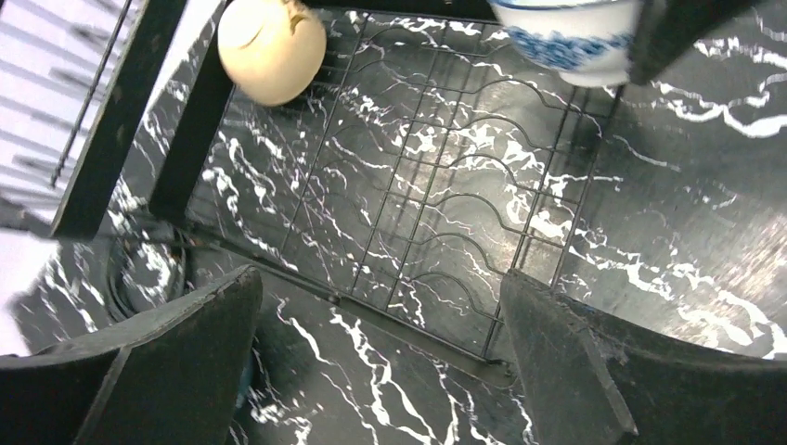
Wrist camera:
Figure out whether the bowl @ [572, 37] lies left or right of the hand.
Right.
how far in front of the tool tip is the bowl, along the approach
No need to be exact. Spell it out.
Ten centimetres.
